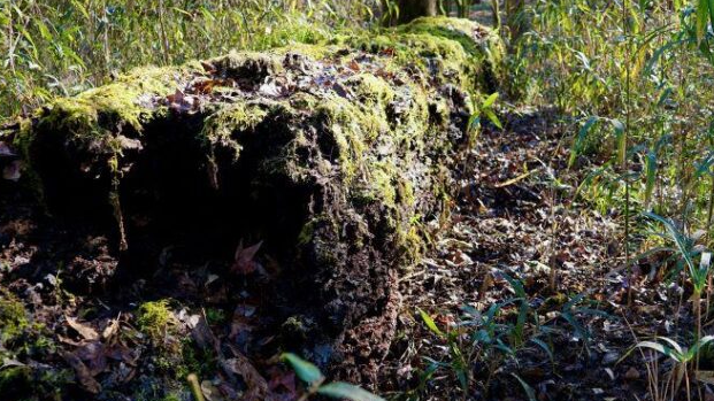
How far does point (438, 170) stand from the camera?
3.82m

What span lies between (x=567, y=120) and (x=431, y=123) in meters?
1.09

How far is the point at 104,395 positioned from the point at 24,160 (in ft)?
2.42

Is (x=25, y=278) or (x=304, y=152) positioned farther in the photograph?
(x=304, y=152)

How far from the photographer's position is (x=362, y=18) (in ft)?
18.8

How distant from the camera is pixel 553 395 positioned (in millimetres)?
2588

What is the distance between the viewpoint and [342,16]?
211 inches

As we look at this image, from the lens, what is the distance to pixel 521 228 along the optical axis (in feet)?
12.2

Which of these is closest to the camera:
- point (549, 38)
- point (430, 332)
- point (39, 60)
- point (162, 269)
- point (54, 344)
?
point (54, 344)

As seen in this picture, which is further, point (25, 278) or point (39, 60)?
point (39, 60)

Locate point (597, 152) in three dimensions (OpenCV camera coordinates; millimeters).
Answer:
(1416, -286, 4521)

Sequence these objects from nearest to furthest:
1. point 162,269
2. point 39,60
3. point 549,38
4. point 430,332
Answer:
point 162,269
point 430,332
point 39,60
point 549,38

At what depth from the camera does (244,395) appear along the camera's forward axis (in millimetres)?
2055

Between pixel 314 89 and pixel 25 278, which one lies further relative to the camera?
pixel 314 89

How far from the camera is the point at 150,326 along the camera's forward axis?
6.85ft

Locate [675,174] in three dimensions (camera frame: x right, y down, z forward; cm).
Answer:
(140, -12, 337)

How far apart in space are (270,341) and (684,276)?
1.64 meters

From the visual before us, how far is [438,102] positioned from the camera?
155 inches

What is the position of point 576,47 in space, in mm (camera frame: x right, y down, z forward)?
(1429, -996, 4969)

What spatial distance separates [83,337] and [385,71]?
2.17 m

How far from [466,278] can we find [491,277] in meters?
0.13

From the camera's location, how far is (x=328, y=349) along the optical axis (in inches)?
89.3

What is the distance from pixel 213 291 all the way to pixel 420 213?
4.38ft
